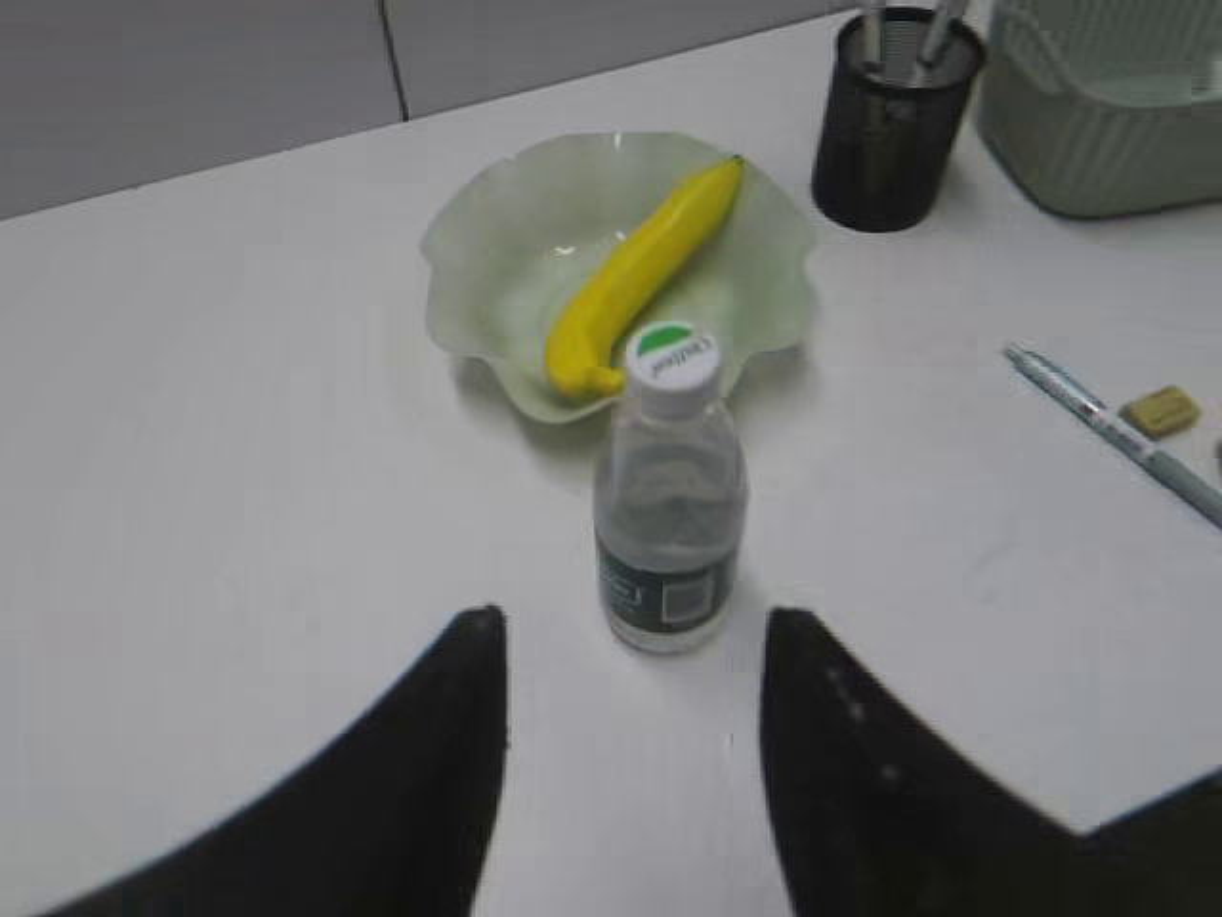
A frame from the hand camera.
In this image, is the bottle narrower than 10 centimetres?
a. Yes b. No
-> a
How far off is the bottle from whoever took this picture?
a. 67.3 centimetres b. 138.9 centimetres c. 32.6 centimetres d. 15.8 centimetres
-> c
